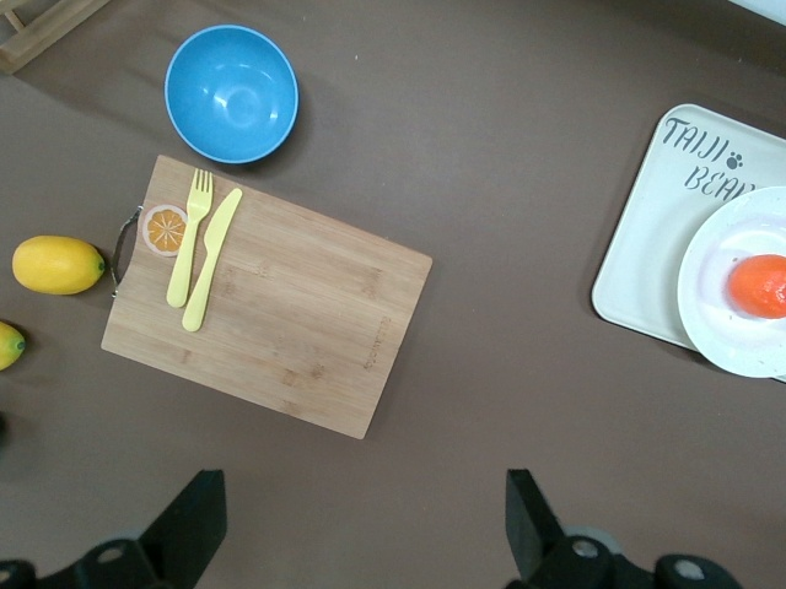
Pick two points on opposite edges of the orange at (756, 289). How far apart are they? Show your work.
True span ~ 7.1 cm
Edge pixels: (756, 255), (756, 317)
Span in pixels = 317 - 255 = 62 px
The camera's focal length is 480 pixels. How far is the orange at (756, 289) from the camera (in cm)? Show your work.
Distance = focal length * true span / span in pixels = 480 * 7.1 / 62 = 55.0 cm
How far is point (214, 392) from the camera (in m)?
0.575
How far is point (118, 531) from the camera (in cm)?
59.6
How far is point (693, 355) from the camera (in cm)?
59.0
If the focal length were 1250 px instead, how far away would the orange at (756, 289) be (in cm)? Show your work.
Distance = focal length * true span / span in pixels = 1250 * 7.1 / 62 = 143.1 cm
